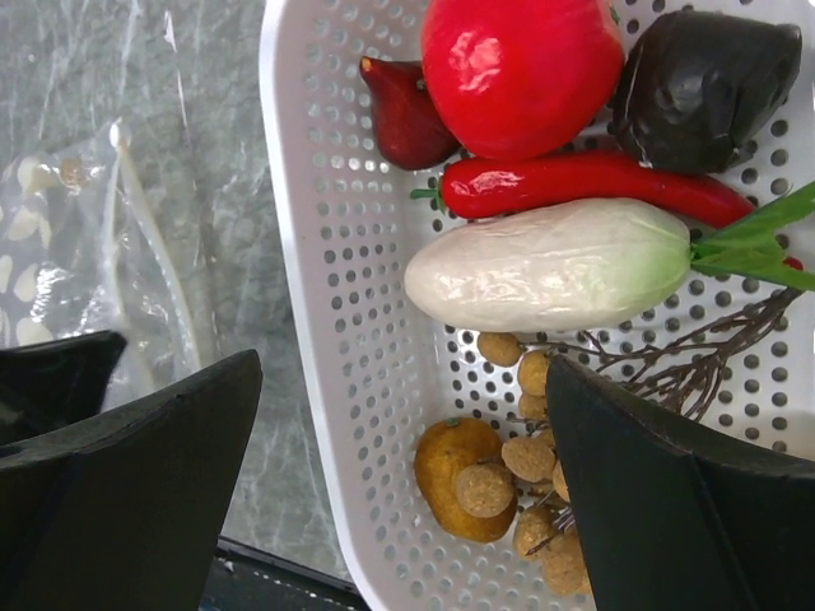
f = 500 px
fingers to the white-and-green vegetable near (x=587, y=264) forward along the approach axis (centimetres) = 5.9
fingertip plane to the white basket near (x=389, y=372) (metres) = 0.068
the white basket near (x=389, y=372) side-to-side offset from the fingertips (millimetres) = left by 11
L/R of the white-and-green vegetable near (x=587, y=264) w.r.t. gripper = right
